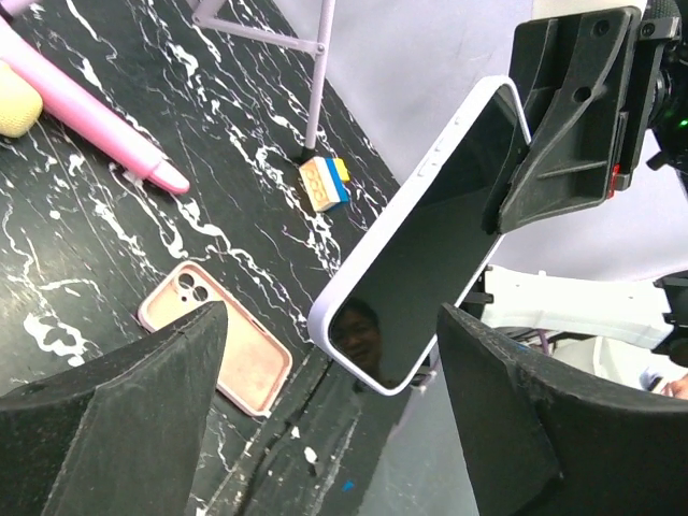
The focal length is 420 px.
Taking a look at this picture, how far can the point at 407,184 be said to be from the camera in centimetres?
17.9

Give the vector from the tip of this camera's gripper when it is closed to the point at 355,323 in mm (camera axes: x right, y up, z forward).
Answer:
(10, -7, 23)

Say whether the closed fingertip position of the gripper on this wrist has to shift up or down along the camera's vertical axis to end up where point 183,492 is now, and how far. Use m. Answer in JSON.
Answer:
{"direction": "down", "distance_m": 0.041}

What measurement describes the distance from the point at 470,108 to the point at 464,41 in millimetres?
516

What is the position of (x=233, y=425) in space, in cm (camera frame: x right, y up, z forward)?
(-9.2, -14.8, 37.9)

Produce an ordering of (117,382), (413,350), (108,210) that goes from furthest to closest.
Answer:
1. (108,210)
2. (413,350)
3. (117,382)

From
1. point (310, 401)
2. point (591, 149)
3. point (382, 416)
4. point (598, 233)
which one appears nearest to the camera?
point (591, 149)

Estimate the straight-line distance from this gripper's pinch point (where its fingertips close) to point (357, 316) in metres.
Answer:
0.025

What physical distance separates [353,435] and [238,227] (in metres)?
0.267

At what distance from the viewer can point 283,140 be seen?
566mm

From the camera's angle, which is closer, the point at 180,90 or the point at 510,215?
the point at 510,215

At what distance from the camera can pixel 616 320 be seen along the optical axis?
1.488ft

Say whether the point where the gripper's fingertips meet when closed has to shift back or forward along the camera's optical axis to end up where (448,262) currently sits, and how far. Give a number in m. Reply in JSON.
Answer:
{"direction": "forward", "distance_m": 0.054}

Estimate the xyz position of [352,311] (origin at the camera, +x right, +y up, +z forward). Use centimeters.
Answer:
(0.6, -2.0, 16.9)

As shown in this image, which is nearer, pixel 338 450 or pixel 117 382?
pixel 117 382

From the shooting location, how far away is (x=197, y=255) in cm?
41.2

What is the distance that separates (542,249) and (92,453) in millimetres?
793

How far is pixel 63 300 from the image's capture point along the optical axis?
316 millimetres

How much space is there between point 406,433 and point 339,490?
0.458 feet

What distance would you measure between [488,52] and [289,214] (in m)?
0.381

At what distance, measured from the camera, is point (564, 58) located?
0.231 meters

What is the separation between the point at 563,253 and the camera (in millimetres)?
734

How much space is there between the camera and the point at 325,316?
16.2cm

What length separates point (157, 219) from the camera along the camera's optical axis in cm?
39.4

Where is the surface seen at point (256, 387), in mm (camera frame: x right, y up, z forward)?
(-77, -121, 405)

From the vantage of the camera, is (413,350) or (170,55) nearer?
(413,350)

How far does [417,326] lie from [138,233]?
0.284 meters
